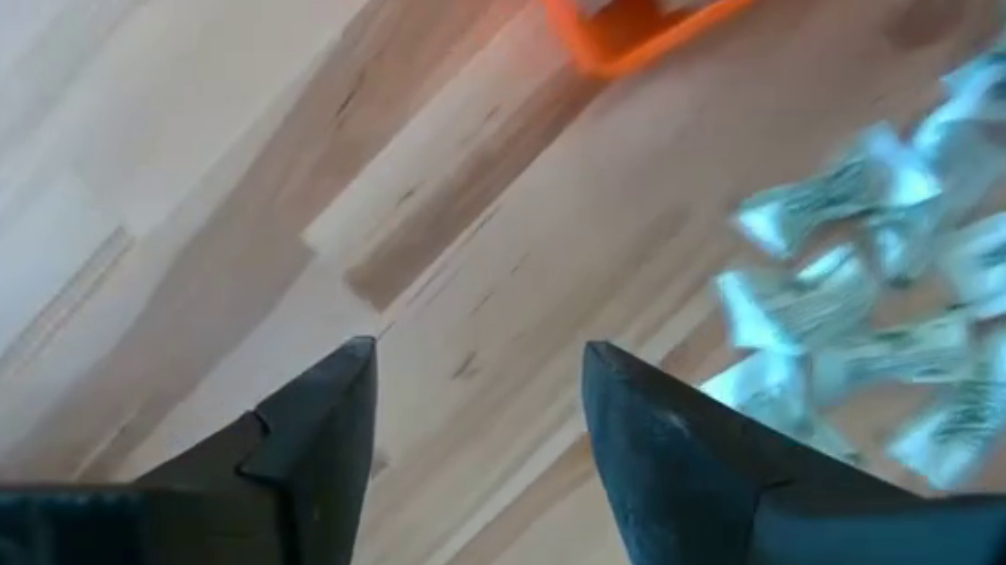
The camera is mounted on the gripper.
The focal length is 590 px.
The maximum extent of the stray packet at <792, 311> is roughly 53 millimeters.
Side to side, the width of the stray packet at <792, 311> is about 27 millimeters.
The z-distance from the camera to the stray packet at <792, 311> is 208 millimeters.
The distance of the orange tray at <619, 37> from the stray packet at <792, 311> is about 116 millimeters.
